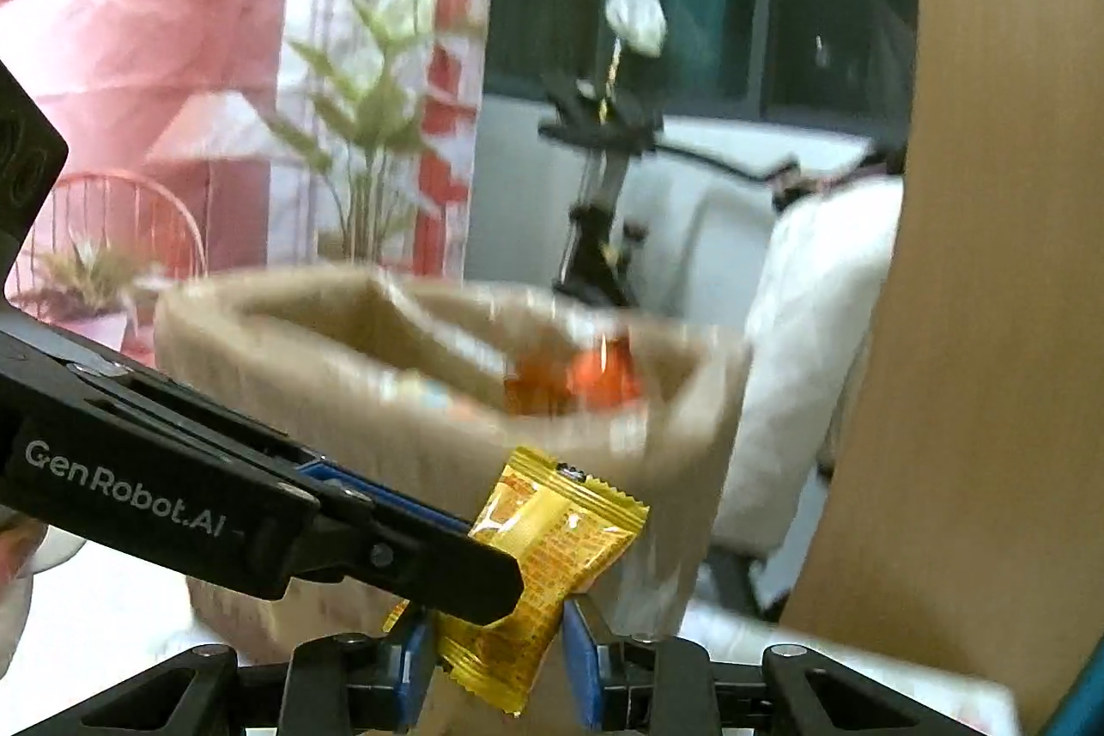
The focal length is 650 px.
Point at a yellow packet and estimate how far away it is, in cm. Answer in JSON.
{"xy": [565, 523], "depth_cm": 14.4}
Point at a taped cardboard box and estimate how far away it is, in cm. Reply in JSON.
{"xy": [341, 368], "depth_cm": 25.1}
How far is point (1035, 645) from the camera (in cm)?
38.9
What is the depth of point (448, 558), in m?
0.111
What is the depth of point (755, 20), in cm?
120.0
